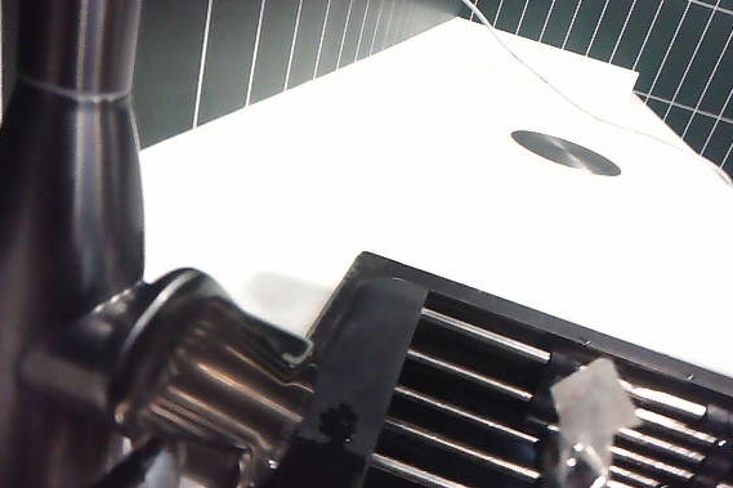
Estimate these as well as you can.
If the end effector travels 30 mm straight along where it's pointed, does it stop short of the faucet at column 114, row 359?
Yes.
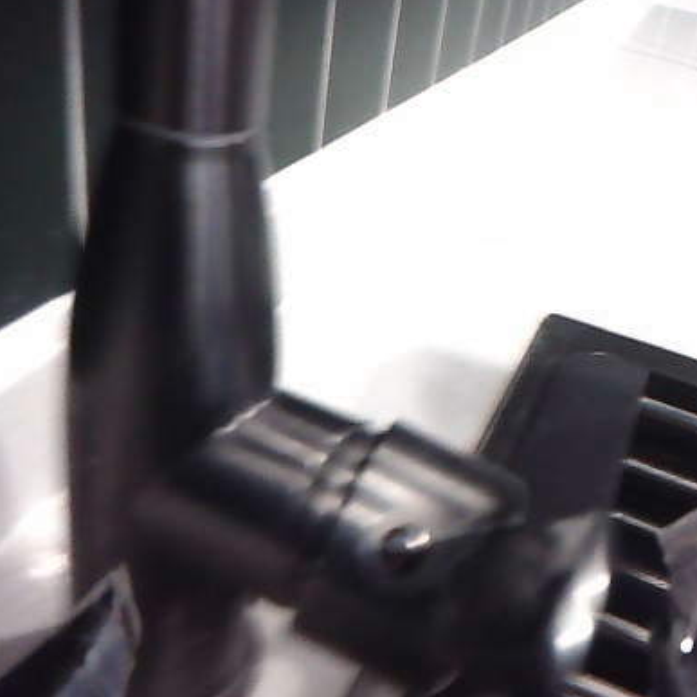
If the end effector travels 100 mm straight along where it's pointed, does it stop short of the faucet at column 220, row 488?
No.
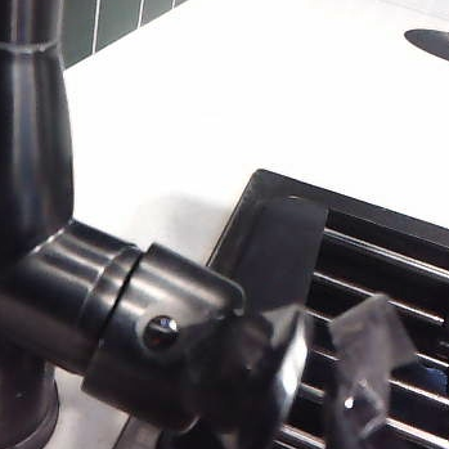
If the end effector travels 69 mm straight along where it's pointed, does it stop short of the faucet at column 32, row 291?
No.
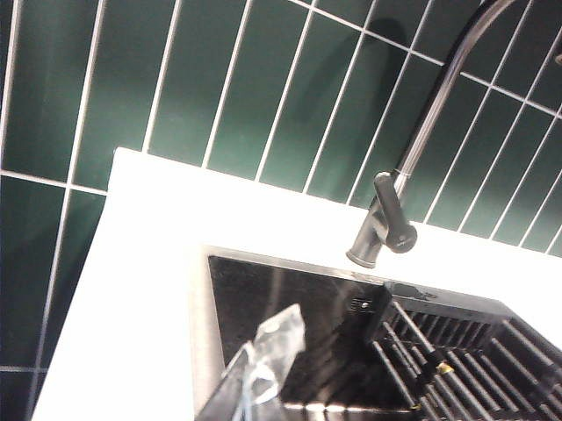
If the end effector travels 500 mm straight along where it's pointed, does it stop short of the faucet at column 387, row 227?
No.
